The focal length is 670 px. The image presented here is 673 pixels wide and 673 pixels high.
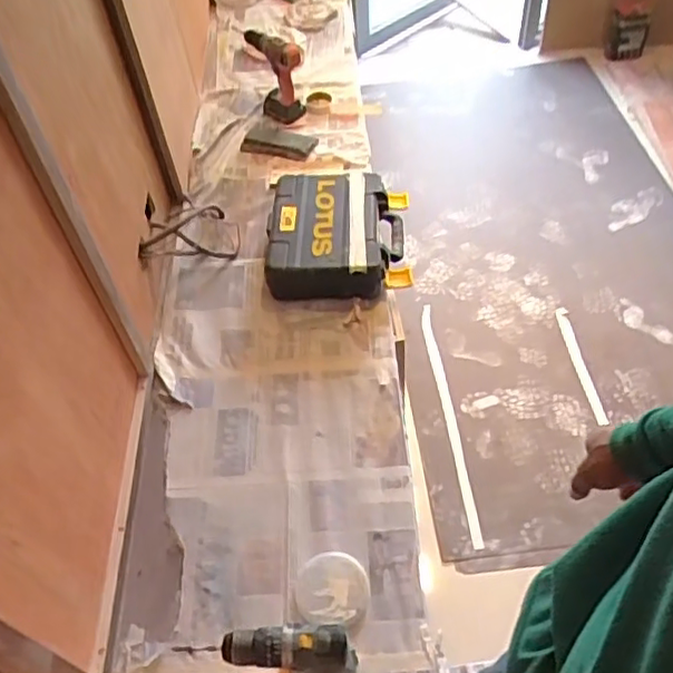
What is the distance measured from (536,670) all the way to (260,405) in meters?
0.875

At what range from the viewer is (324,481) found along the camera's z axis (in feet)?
3.952

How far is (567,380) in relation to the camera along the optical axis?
2.097m

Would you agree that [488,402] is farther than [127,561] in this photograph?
Yes

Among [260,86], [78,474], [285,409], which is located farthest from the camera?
[260,86]

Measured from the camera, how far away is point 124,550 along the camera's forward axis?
114.3cm

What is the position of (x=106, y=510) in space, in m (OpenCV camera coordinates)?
(-0.383, 0.291, 1.124)

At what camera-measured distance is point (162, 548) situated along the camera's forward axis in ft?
3.791

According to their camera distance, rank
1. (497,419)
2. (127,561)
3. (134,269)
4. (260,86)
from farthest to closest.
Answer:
(497,419) → (260,86) → (134,269) → (127,561)

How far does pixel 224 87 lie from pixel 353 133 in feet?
1.352

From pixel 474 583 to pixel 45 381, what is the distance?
130.6cm

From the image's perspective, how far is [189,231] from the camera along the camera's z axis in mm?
1511

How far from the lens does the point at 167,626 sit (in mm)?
1080

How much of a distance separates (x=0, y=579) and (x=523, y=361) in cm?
169.1

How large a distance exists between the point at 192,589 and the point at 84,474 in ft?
0.869

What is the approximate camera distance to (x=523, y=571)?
1.810 m

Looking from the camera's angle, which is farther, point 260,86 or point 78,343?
point 260,86

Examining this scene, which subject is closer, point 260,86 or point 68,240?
point 68,240

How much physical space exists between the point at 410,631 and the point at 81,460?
1.871 ft

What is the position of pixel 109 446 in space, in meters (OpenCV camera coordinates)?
(-0.389, 0.188, 1.158)

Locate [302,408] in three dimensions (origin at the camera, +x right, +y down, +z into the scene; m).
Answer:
(-0.066, 0.139, 1.305)

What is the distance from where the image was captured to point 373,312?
4.640 ft

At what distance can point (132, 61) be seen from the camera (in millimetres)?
1464
